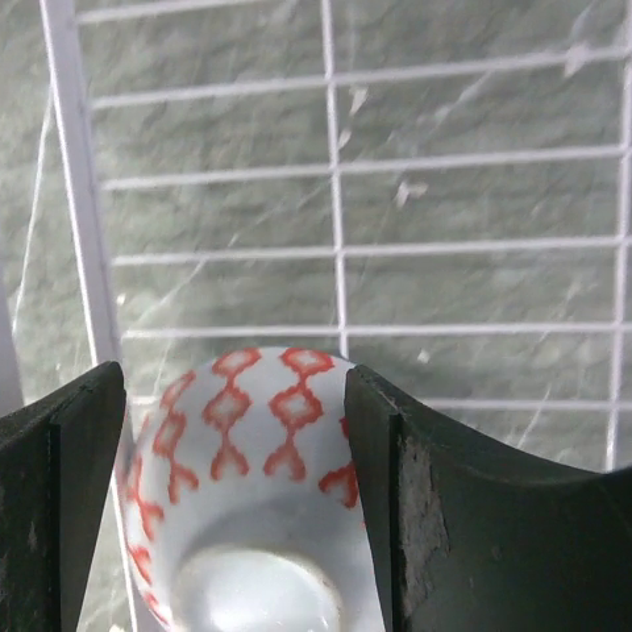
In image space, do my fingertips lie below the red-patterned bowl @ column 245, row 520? no
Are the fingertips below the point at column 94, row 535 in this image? no
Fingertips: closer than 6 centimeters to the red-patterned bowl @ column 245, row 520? yes
